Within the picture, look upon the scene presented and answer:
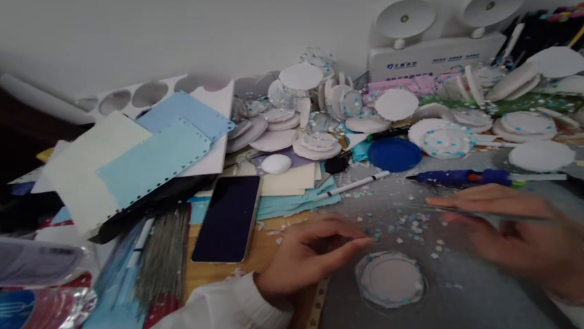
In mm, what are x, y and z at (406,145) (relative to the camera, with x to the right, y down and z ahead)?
(191, -43, 349)

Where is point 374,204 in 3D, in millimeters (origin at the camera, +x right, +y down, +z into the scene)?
(116, 75, 297)

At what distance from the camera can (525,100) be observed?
33.1 cm

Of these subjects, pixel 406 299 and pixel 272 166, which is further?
pixel 272 166

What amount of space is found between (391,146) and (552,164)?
0.201 metres

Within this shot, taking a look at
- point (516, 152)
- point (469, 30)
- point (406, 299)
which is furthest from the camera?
point (469, 30)

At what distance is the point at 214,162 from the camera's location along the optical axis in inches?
14.02

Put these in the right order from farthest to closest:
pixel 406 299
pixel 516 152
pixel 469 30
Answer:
pixel 469 30, pixel 516 152, pixel 406 299

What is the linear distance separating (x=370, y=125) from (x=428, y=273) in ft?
0.972

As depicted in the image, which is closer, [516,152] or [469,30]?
[516,152]

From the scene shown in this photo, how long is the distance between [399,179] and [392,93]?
0.182 metres

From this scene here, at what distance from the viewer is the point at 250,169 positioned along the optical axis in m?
0.392

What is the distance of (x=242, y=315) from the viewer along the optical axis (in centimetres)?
19.8

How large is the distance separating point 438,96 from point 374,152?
187mm

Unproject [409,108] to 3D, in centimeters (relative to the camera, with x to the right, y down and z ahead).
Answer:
(19.1, -12.2, 34.0)

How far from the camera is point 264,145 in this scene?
37.4 cm

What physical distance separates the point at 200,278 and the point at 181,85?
1.455 feet

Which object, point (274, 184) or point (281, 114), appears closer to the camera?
point (274, 184)

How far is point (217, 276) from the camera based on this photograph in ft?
0.946

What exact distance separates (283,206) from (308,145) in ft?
0.426

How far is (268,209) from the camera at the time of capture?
0.338 meters

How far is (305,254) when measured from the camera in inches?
8.26

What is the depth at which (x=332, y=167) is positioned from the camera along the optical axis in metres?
0.354
